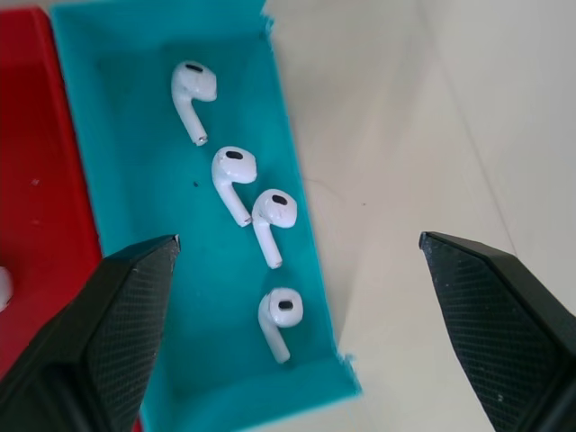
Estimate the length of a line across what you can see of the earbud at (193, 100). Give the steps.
Real span ≈ 4.3 cm
Edges: (193, 62), (193, 141)
Apparent span = 141 − 62 = 79 px
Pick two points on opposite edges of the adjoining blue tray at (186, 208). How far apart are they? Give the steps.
Real span ≈ 10.9 cm
Edges: (98, 229), (300, 181)
Apparent span = √((300 − 98)² + (229 − 181)²) = 208 px
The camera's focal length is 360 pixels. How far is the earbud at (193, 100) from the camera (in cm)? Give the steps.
Distance from the camera = focal length × real span ÷ apparent span = 360 × 4.3 ÷ 79 = 19.6 cm
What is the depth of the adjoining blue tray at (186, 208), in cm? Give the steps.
Distance from the camera = focal length × real span ÷ apparent span = 360 × 10.9 ÷ 208 = 18.9 cm
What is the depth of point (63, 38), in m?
0.154
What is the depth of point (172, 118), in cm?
19.7
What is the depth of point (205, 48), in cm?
20.0
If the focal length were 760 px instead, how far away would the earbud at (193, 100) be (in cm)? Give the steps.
Distance from the camera = focal length × real span ÷ apparent span = 760 × 4.3 ÷ 79 = 41.4 cm
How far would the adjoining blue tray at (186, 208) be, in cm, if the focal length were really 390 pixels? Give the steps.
Distance from the camera = focal length × real span ÷ apparent span = 390 × 10.9 ÷ 208 = 20.4 cm
